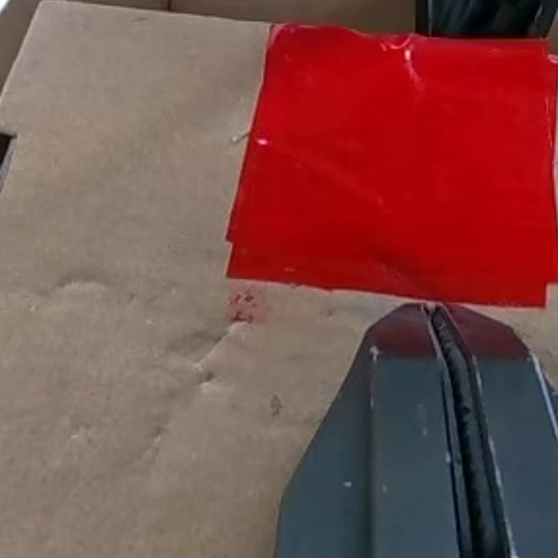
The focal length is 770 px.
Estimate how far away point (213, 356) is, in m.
0.105
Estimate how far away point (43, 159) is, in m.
0.120
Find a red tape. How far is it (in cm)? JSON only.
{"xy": [402, 151], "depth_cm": 12.0}
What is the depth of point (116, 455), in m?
0.097
